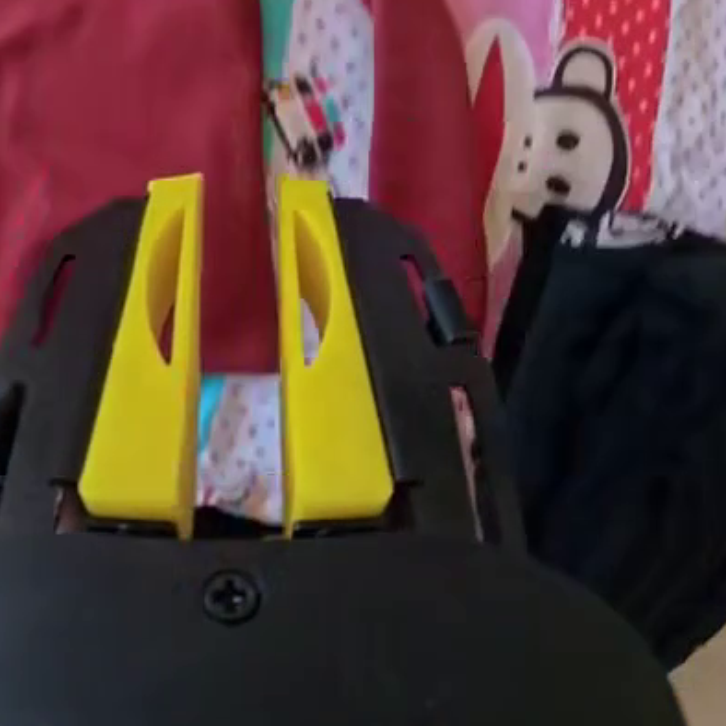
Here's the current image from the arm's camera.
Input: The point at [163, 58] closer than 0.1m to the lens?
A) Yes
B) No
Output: B)
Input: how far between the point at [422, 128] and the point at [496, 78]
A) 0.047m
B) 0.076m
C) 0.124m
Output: B)
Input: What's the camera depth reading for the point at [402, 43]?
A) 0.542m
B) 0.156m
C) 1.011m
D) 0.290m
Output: D)
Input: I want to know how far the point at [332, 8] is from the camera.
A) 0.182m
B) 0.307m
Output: B)
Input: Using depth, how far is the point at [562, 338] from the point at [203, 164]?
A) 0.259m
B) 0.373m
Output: A)
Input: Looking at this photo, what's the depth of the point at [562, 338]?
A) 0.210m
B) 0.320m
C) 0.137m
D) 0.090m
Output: B)
